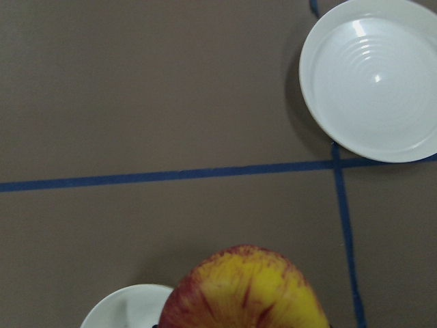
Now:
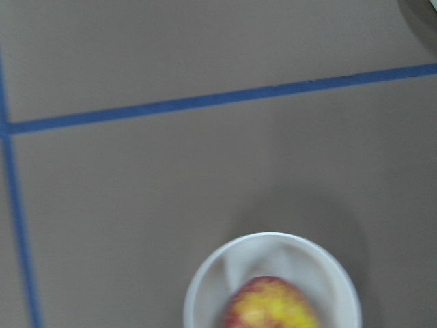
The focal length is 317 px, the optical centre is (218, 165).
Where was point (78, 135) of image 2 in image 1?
out of view
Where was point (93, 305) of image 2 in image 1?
out of view
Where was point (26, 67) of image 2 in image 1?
out of view
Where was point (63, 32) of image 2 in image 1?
out of view
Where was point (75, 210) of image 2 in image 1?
out of view
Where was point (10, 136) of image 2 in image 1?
out of view
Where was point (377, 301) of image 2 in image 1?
out of view
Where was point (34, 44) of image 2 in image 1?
out of view
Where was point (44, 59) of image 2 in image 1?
out of view
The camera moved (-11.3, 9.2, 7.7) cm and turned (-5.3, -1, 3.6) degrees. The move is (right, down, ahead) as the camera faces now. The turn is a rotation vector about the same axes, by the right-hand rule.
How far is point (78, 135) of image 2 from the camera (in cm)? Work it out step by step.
Match in image 1: out of view, so can't triangulate
Depth ≈ 25.8 cm
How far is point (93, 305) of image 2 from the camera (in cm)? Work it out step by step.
Match in image 1: out of view, so can't triangulate
Depth ≈ 25.4 cm
